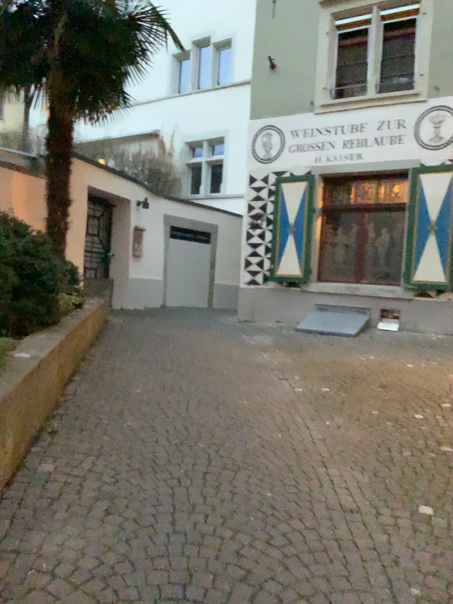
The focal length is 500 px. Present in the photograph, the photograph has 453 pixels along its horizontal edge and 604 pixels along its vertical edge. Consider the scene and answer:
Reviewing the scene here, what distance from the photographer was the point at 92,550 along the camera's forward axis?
2.00 metres

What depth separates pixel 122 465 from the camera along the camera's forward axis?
109 inches

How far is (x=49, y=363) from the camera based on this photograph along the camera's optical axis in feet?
10.6

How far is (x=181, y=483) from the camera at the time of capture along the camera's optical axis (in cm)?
263

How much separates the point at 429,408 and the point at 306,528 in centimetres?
231

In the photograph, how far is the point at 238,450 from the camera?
3172 millimetres

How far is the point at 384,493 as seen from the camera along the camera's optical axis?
2758 millimetres

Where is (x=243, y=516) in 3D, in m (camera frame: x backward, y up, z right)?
(-2.38, -1.05, 0.08)

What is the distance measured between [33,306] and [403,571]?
3.10m

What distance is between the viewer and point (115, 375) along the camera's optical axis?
457 cm

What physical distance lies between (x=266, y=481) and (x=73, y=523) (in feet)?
3.55

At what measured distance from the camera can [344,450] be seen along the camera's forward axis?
335 centimetres

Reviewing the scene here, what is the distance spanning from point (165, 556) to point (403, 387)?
11.3ft

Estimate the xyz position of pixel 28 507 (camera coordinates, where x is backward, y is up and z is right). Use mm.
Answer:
(-2250, -946, -881)

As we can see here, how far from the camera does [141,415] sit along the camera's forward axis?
3.60m

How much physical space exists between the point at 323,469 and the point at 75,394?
1.95 m

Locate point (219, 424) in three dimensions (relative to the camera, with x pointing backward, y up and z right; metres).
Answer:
(-3.61, -0.93, -0.04)
